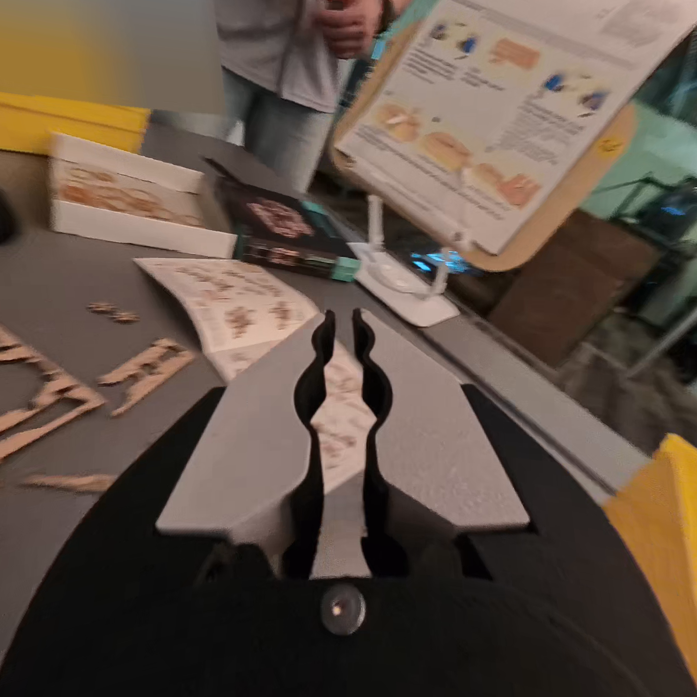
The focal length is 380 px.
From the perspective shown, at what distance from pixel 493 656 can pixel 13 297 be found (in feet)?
1.199

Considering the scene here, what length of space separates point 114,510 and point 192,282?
0.335m

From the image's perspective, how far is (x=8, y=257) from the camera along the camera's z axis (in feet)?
1.016

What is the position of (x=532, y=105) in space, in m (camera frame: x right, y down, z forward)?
(0.220, -0.290, 0.446)

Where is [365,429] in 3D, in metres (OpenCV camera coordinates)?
(0.016, 0.071, 0.335)

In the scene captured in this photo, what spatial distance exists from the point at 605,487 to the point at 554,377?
245.5 centimetres

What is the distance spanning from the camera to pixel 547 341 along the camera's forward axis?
2.620 meters

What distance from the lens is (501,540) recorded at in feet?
0.205

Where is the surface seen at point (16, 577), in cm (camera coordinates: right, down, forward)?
(-14.7, 10.1, 16.8)

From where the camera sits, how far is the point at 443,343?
0.541 m

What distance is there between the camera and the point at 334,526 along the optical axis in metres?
0.252

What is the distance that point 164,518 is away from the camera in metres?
0.066

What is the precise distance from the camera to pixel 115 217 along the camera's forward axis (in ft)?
1.224

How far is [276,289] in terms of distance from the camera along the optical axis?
1.393 ft

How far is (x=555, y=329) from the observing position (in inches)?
101.61

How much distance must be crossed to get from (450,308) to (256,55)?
2.252ft

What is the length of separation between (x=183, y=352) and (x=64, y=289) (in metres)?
0.112

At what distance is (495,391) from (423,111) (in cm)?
38.6
